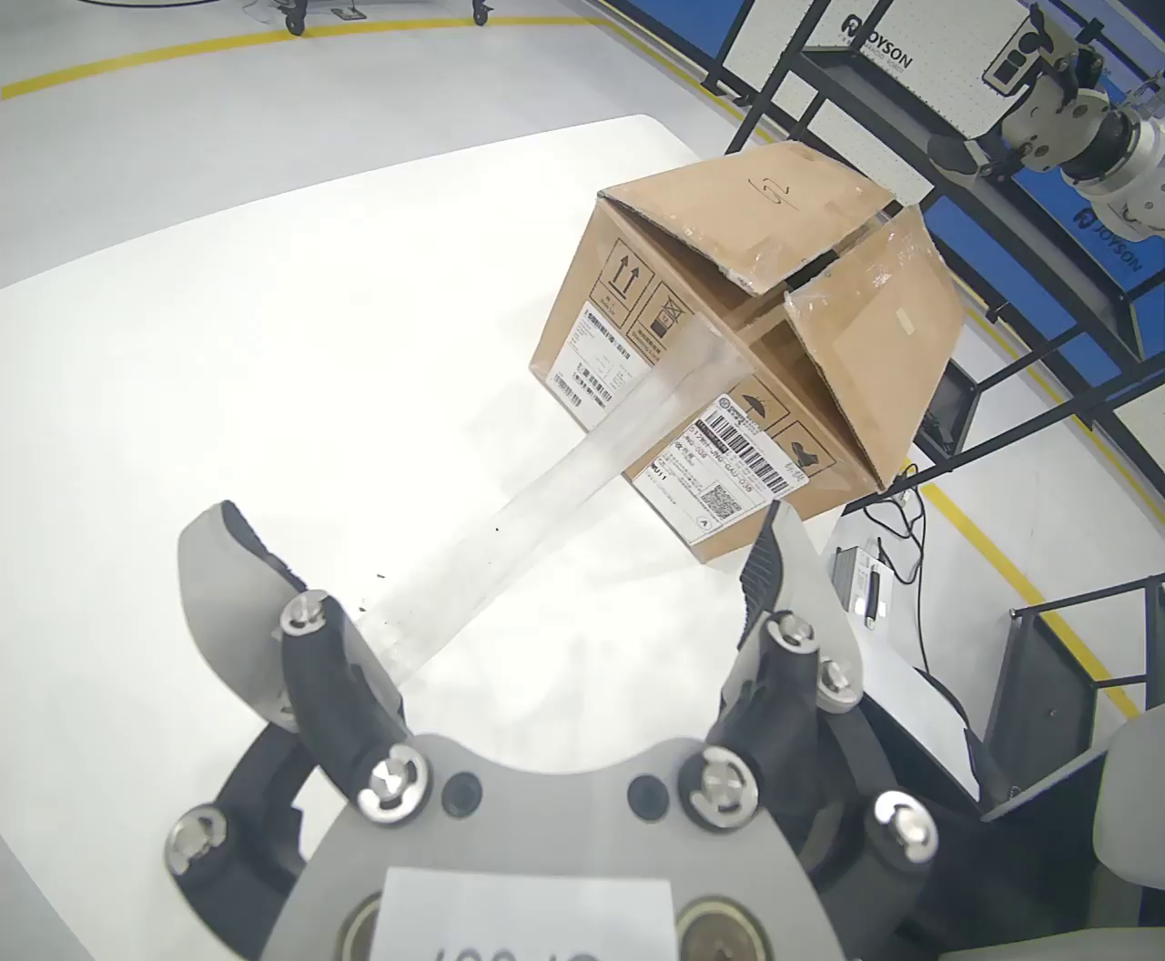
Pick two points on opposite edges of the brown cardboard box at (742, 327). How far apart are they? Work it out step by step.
True size: about 25.1 cm
Edge pixels: (678, 168), (817, 513)
Size in pixels = sqrt((817 - 678)^2 + (513 - 168)^2) = 372 px
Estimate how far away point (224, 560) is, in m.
0.076
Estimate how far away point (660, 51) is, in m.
2.546
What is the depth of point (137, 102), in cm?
120.1
